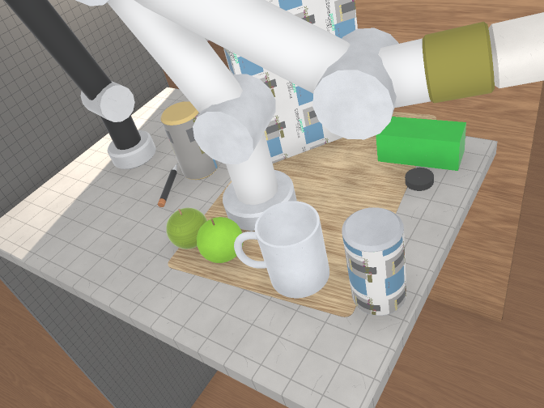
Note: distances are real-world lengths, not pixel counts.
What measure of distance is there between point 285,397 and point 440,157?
0.421 metres

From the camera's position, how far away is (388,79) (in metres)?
0.495

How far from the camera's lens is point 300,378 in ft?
1.820

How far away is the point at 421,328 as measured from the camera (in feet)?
5.278

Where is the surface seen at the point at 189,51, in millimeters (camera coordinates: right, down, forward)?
(-99, -183, 597)

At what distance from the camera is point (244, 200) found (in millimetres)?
733

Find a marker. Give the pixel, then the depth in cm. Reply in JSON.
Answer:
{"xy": [167, 187], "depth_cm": 85.3}

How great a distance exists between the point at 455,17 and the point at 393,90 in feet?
2.083

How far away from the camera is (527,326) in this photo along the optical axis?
60.51 inches

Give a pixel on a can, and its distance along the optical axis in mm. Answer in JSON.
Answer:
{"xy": [376, 260], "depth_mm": 522}

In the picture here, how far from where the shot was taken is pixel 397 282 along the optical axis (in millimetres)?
557

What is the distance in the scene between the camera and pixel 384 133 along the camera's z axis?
2.514 ft

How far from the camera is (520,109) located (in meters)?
1.070

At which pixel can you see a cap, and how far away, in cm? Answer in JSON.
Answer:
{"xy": [419, 179], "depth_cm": 73.6}

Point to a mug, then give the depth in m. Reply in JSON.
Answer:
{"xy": [292, 261], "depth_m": 0.589}

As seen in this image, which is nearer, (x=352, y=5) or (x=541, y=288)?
(x=352, y=5)

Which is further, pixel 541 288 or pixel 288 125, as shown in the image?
pixel 541 288

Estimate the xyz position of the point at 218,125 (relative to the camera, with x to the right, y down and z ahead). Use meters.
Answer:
(-0.068, -0.100, 0.629)

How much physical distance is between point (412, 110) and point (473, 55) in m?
0.781

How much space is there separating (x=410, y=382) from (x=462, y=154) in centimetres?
95.1

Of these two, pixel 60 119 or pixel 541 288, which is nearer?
pixel 60 119
